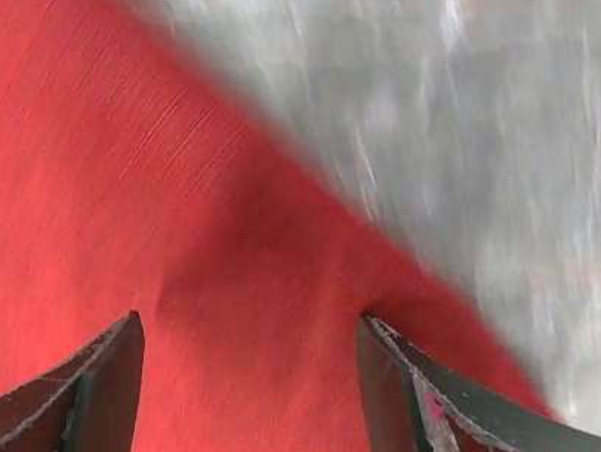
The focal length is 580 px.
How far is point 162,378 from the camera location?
166 mm

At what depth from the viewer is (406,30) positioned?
139 mm

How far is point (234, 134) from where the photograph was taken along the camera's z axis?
0.488 ft

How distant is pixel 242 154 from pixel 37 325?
80mm

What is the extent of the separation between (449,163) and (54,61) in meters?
0.104

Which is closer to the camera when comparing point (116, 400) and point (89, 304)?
point (116, 400)

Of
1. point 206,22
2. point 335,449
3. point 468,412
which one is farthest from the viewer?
point 335,449

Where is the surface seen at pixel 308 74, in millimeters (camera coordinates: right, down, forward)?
(2, -37, 144)

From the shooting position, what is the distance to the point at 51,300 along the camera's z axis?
6.40 inches

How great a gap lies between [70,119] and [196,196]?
39 mm

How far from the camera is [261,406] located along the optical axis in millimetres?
168

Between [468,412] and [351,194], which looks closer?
[468,412]

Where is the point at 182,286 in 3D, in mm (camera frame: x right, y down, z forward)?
(-33, 17, 158)

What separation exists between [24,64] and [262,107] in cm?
6.4

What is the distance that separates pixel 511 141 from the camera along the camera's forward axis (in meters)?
0.144

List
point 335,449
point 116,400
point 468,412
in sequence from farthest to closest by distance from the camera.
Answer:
point 335,449 > point 116,400 > point 468,412

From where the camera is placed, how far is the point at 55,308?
0.163 meters

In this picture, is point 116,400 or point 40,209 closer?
point 116,400

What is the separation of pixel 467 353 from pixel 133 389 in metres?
0.089

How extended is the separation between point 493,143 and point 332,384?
7.8 centimetres

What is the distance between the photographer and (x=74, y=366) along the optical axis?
107 millimetres

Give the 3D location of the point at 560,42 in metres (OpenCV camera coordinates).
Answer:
(0.059, -0.041, 0.137)

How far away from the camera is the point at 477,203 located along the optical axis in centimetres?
14.9
